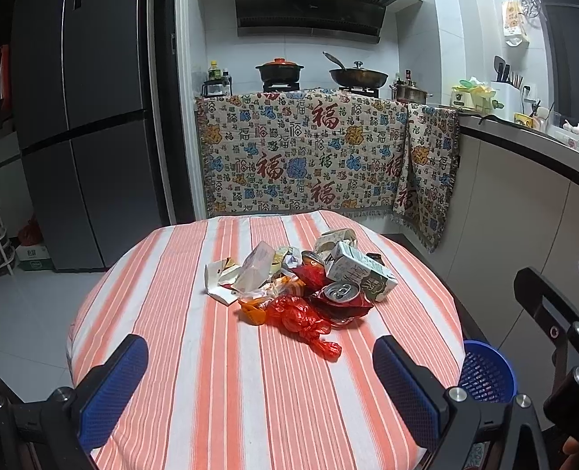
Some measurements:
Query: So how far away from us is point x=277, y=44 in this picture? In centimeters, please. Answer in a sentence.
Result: Relative to the camera, point x=277, y=44 sits at a depth of 140 cm.
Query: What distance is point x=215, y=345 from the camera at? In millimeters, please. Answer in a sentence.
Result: The estimated depth of point x=215, y=345 from the camera is 316 mm.
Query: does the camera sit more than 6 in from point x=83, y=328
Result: yes
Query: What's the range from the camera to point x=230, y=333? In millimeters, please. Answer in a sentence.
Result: Point x=230, y=333 is at a depth of 337 mm.
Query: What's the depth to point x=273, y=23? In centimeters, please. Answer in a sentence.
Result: Measured from the camera, point x=273, y=23 is 129 cm away.
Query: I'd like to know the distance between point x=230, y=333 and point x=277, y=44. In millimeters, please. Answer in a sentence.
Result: A string stretched from point x=230, y=333 to point x=277, y=44 would measure 1681 mm.
